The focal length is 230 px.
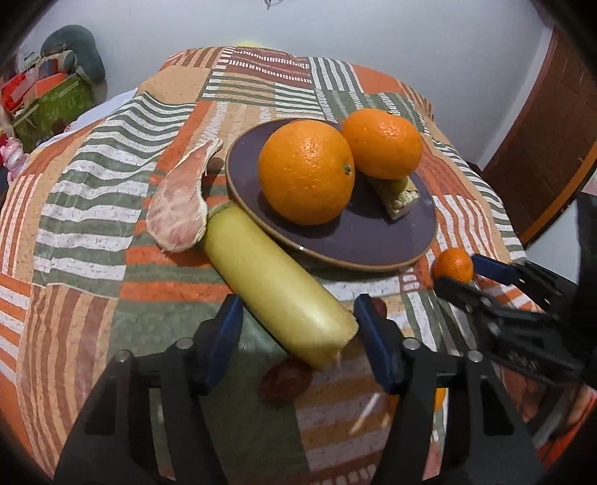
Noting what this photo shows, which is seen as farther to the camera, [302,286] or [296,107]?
[296,107]

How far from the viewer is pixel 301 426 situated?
89 mm

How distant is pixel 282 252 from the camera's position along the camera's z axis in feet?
0.405

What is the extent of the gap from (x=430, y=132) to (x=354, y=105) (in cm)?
16.5

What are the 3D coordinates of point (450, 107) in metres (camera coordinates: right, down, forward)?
(1.085, -0.957, 1.168)

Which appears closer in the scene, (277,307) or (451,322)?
(277,307)

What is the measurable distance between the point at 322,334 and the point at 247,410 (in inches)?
2.21

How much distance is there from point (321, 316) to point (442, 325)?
10.9 cm

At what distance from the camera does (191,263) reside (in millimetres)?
134

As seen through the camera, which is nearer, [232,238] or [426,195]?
[232,238]

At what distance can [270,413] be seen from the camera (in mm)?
91

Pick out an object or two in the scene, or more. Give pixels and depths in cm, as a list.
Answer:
- dark red fruit (285,378): 9.6 cm
- peeled pomelo segment (179,201): 12.5 cm

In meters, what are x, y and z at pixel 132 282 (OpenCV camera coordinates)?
(-0.107, 0.027, 0.117)

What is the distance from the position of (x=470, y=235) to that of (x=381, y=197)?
132 mm

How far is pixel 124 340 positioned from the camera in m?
0.094

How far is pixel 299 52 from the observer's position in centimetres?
90.8

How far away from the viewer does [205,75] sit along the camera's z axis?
0.298 meters

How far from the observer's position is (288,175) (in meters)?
0.118
